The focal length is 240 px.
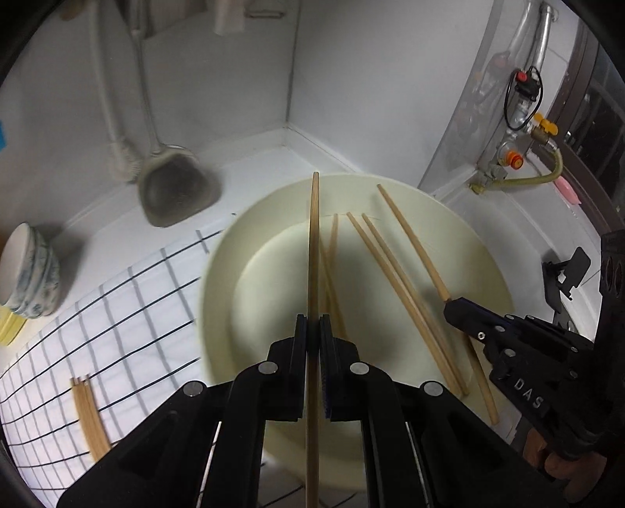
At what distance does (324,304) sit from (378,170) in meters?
0.192

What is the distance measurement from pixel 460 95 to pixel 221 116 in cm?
31.7

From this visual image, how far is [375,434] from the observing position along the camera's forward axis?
47mm

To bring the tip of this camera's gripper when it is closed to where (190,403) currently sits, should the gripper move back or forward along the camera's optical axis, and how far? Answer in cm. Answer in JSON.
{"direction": "back", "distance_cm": 7.5}

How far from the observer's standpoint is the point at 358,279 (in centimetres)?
24.0

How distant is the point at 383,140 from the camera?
0.262 meters

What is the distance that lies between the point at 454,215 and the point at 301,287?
0.188 m

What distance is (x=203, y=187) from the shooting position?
0.886 ft

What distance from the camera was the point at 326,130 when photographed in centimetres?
32.7

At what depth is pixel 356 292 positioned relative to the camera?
0.231m

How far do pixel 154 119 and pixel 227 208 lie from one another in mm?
170

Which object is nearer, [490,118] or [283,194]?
[283,194]

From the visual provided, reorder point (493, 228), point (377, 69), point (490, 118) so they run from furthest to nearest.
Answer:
point (493, 228) > point (490, 118) > point (377, 69)

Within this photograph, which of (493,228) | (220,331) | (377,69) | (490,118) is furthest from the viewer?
(493,228)

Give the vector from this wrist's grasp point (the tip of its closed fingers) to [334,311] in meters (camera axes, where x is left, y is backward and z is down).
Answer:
(-0.021, -0.088, 0.011)

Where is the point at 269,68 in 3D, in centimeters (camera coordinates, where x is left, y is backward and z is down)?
(6.6, -27.5, -29.4)

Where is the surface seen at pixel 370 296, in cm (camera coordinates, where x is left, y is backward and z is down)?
(-5.8, -23.1, 3.5)

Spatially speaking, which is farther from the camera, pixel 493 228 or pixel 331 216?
pixel 493 228

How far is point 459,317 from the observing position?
0.141 m

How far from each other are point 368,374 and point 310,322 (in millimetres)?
54

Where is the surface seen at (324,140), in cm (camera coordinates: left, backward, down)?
(-1.8, -34.4, -19.0)

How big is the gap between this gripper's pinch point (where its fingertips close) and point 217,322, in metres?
0.085

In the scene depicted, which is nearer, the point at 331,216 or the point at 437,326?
the point at 437,326

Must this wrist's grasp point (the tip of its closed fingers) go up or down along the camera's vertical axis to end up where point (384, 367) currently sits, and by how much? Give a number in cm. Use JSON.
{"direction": "down", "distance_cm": 6.1}

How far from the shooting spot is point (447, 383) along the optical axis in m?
0.186

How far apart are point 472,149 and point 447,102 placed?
0.210 meters

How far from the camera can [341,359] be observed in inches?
3.22
